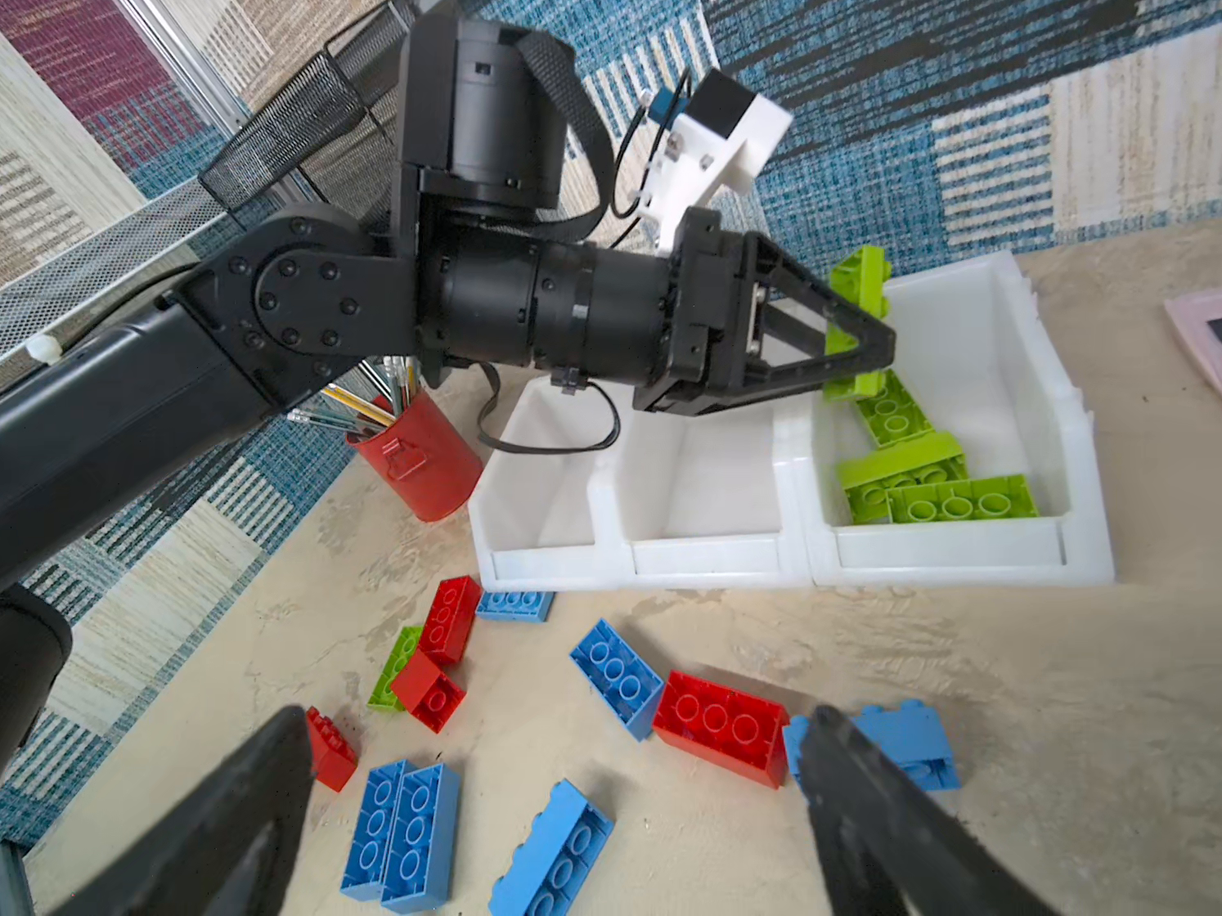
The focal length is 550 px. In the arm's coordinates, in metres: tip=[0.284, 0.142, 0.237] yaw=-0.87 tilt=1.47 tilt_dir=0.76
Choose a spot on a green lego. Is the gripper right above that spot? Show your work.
Green lego: at (384, 699)
Spot straight below the gripper: below the picture
Error right in the picture ≈ -0.274 m
Error up in the picture ≈ 0.198 m
Picture right, in the arm's axes = (cos(yaw), sin(yaw)) = (cos(-0.87), sin(-0.87)) = (0.645, -0.764)
Picture up, in the arm's axes = (-sin(yaw), cos(yaw)) = (0.764, 0.645)
Move = error right × picture right + error up × picture up = -0.274 × (0.645, -0.764) + 0.198 × (0.764, 0.645) = (-0.025, 0.337) m
New position = tip + move = (0.284, 0.142) + (-0.025, 0.337) = (0.259, 0.479) m
Distance to move = √((-0.025)² + 0.337²) = 0.338 m
Lined up (within 0.02 m)? 0.338 ≥ 0.02, so no
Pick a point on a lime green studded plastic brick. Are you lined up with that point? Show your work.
Lime green studded plastic brick: at (995, 498)
Spot straight below the gripper: below the picture
Error right in the picture ≈ 0.153 m
Error up in the picture ≈ 0.165 m
Picture right, in the arm's axes = (cos(yaw), sin(yaw)) = (cos(-0.87), sin(-0.87)) = (0.645, -0.764)
Picture up, in the arm's axes = (-sin(yaw), cos(yaw)) = (0.764, 0.645)
Move = error right × picture right + error up × picture up = 0.153 × (0.645, -0.764) + 0.165 × (0.764, 0.645) = (0.225, -0.010) m
New position = tip + move = (0.284, 0.142) + (0.225, -0.010) = (0.509, 0.132) m
Distance to move = √(0.225² + (-0.010)²) = 0.225 m
Lined up (within 0.02 m)? 0.225 ≥ 0.02, so no
